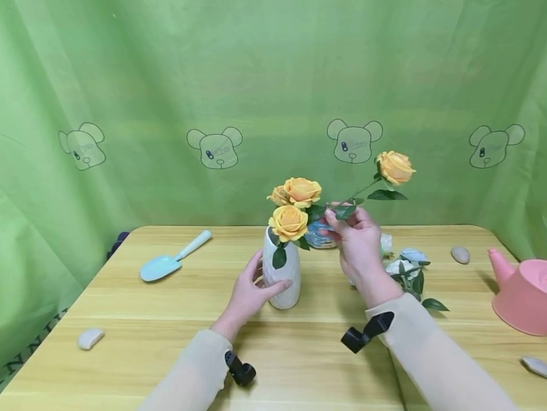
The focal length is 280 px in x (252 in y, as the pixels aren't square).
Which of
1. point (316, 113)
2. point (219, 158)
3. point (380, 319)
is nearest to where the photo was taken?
point (380, 319)

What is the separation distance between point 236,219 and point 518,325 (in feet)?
2.212

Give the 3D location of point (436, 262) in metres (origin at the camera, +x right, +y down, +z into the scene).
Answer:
(0.391, 0.151, 0.651)

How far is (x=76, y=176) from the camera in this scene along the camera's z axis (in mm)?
616

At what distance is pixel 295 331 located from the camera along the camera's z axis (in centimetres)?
52.0

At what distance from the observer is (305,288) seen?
1.988ft

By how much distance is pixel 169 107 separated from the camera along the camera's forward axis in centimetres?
58.3

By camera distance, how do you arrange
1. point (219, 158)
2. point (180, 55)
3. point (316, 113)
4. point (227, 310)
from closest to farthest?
point (227, 310)
point (180, 55)
point (316, 113)
point (219, 158)

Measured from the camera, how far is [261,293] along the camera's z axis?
0.474 metres

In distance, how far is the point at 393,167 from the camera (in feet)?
1.147

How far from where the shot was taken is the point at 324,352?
0.484 meters

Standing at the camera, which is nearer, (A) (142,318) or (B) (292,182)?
(B) (292,182)

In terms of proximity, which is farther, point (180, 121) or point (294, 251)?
point (180, 121)

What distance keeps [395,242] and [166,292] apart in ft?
1.834

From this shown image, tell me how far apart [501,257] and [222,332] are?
21.76 inches

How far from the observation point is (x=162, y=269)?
651 mm

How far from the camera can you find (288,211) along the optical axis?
1.310 ft

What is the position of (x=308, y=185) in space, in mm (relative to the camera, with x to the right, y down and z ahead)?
(53, -33, 414)

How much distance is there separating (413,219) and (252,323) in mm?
545

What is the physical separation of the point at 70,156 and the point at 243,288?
1.589 ft

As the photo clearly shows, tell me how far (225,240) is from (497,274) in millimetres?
633

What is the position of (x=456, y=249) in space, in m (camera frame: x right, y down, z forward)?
(0.458, 0.121, 0.676)

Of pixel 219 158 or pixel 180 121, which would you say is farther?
pixel 219 158
